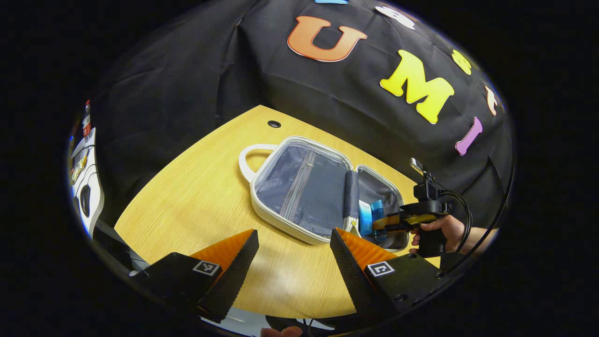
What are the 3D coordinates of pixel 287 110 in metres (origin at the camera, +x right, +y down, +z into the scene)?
(-0.054, -0.326, 0.657)

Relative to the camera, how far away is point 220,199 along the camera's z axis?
26.9 centimetres

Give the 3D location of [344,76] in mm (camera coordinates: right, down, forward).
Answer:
(187, -447, 482)

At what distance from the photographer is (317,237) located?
24.4 centimetres

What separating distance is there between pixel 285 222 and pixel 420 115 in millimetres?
755

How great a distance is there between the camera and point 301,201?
0.30 meters

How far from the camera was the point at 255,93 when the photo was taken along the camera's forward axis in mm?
620

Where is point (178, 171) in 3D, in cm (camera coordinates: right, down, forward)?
(-27.3, 0.0, 25.8)

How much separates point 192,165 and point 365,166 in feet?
1.70

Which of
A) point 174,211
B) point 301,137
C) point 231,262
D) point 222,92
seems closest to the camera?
point 231,262

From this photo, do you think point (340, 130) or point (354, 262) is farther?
point (340, 130)

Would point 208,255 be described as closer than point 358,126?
Yes

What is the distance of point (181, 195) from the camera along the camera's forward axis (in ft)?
0.75

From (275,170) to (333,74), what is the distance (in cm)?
51.8

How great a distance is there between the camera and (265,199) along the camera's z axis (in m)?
0.27

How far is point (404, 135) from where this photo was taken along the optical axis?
0.58 metres

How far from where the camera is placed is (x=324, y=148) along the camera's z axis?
463 millimetres

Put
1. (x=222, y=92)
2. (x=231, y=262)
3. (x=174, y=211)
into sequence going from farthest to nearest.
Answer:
(x=222, y=92) → (x=174, y=211) → (x=231, y=262)

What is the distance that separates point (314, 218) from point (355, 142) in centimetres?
54.9

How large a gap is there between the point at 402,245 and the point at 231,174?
50.2cm

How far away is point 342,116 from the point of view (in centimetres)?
61.5

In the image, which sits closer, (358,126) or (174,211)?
(174,211)

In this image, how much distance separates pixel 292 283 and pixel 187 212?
0.25m
